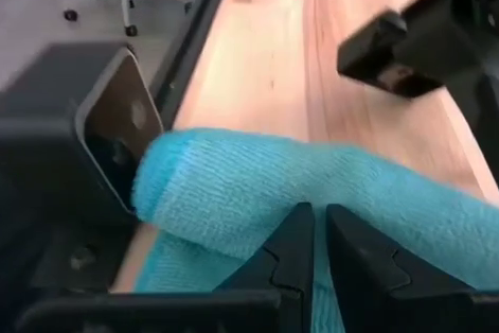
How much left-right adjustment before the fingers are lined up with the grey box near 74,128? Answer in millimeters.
About 66 mm left, I think.
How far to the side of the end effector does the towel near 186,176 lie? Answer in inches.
About 1.7 in left, I think.
